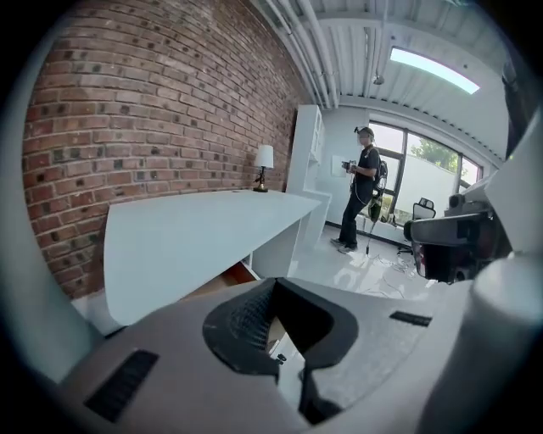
point (364, 213) / the person near (362, 199) distance: 175.1 cm
point (214, 194) depth from viewpoint: 75.6 cm
farther target (the person near (362, 199), point (364, 213)): point (364, 213)
which farther point (264, 153) vs point (222, 231): point (264, 153)
point (248, 204) distance to camera: 64.2 cm
more remote of point (280, 108) and point (188, 158): point (280, 108)
point (222, 231) to point (264, 153) dist: 83.2 cm
